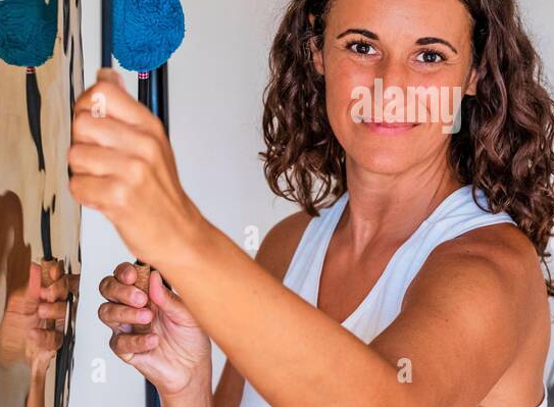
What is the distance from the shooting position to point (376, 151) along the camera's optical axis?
1099 mm

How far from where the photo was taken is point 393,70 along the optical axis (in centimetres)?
109

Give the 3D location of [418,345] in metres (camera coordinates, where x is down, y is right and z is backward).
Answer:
(0.10, 0.10, -0.86)

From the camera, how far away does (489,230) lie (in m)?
1.03

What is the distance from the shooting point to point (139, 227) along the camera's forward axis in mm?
661

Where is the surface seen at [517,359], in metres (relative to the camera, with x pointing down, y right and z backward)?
(0.14, 0.21, -1.02)

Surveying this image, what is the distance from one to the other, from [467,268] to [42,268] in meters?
0.36

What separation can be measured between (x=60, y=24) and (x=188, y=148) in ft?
2.61

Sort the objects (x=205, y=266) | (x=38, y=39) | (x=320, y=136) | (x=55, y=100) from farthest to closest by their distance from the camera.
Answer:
(x=320, y=136), (x=55, y=100), (x=38, y=39), (x=205, y=266)

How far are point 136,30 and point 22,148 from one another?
276mm

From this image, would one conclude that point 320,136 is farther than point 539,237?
Yes

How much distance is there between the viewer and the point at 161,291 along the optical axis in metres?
0.95

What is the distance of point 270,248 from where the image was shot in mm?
1347

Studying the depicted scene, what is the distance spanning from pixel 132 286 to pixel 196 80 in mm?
999

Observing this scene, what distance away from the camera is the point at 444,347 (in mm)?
869

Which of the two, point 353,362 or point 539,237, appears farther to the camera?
point 539,237

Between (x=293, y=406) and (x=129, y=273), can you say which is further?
(x=129, y=273)

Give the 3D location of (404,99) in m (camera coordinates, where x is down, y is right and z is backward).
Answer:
(-0.10, 0.12, -1.09)

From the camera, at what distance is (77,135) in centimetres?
66

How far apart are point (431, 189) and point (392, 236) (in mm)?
62

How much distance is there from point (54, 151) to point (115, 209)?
45 cm

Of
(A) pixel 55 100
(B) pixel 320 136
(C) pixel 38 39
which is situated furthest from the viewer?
(B) pixel 320 136

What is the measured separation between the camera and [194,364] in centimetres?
105
